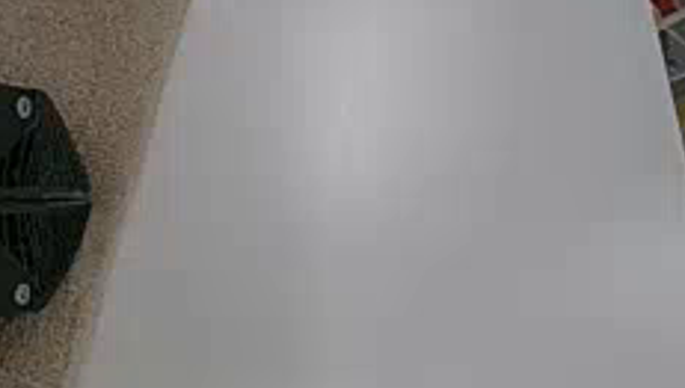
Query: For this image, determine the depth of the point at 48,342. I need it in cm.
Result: Its depth is about 18.5 cm.
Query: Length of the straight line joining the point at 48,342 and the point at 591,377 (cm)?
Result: Approximately 28.2 cm.
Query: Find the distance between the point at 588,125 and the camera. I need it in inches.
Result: It's roughly 17.3 in from the lens.
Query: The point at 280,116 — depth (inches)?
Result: About 10.7 in.
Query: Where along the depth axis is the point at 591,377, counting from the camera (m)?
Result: 0.353 m, roughly.
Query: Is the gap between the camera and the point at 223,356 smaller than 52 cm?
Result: yes
